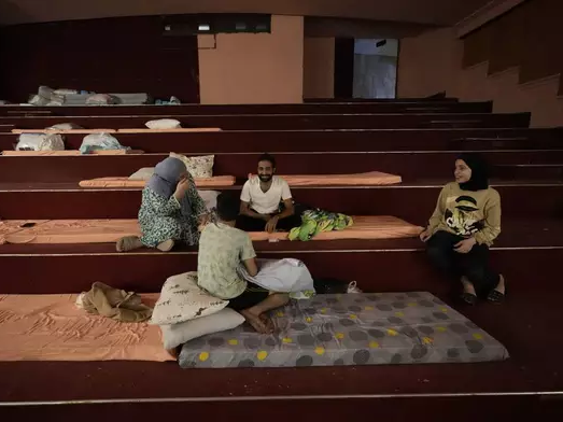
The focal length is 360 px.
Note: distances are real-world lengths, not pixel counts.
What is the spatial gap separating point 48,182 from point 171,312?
2.54 meters

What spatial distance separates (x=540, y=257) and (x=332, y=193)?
1336 millimetres

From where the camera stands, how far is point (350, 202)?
9.31 feet

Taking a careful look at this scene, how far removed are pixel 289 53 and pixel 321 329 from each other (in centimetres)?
550

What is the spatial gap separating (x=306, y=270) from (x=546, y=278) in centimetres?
152

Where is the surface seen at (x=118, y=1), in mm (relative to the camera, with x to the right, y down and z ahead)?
(-2471, -3177, 5271)

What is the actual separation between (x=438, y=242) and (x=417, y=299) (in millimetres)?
357

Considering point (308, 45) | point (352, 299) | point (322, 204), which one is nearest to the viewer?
point (352, 299)

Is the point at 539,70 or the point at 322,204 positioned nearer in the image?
the point at 322,204

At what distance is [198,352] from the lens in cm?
142

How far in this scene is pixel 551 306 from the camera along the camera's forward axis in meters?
2.06

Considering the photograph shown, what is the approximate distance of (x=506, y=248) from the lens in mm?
2211

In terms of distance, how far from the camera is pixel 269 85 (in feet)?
20.2

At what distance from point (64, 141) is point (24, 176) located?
64 cm

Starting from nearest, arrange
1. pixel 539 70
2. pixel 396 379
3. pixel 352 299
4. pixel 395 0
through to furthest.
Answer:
pixel 396 379, pixel 352 299, pixel 539 70, pixel 395 0

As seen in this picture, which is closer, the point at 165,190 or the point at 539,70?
the point at 165,190

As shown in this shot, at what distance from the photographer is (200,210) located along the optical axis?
7.63 ft

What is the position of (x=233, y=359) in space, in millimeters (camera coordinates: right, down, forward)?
(-194, 587, 1409)

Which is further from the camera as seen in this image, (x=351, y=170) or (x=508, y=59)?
(x=508, y=59)

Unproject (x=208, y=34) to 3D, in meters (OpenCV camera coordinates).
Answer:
(-1.24, -2.95, 5.94)

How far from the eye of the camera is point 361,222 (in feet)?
8.62

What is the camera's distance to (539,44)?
15.6 ft

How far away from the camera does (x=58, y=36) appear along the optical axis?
5.77 meters
